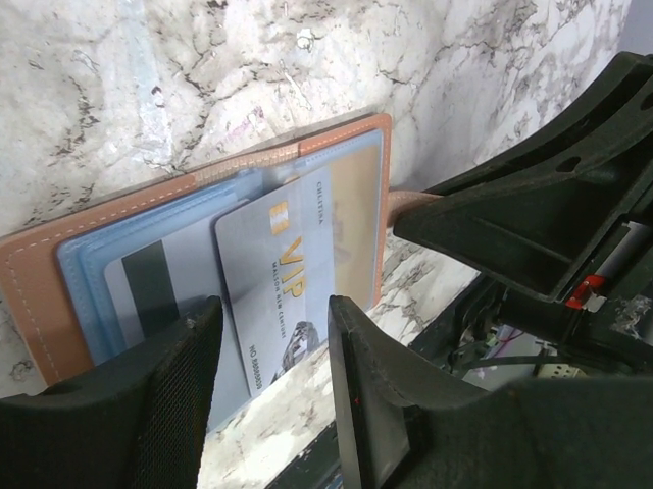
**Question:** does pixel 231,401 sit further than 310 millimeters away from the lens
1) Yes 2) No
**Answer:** 2) No

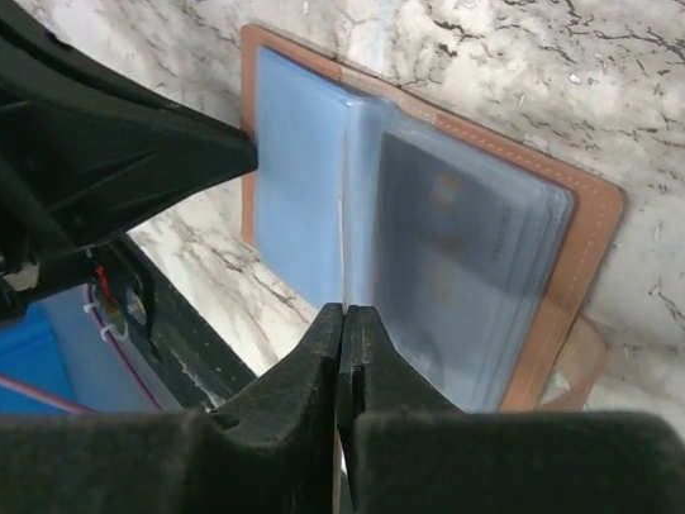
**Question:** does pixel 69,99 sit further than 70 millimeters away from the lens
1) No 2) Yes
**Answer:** 2) Yes

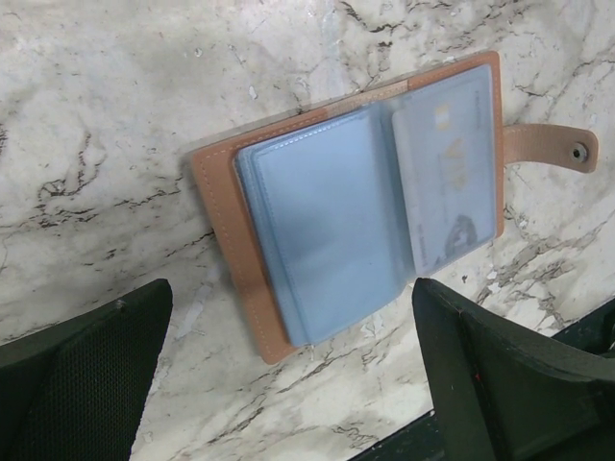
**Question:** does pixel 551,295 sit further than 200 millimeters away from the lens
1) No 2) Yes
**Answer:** 2) Yes

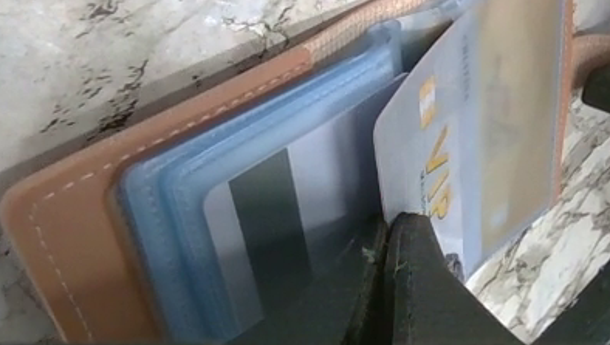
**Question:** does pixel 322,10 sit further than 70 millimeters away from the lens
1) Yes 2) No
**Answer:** 1) Yes

